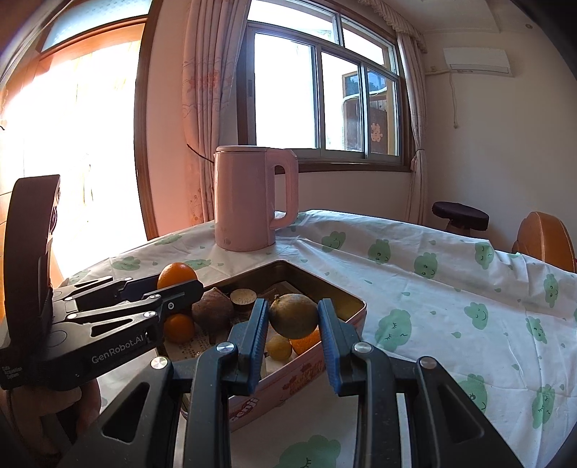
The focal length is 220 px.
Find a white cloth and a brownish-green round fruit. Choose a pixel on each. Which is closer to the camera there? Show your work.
White cloth: pixel (449, 282), depth: about 30.2 cm
Brownish-green round fruit: pixel (293, 315), depth: about 11.0 cm
Compare the depths: 11.0 < 30.2
Closer: brownish-green round fruit
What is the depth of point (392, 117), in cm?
180.3
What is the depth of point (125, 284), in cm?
14.5
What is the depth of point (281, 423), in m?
0.137
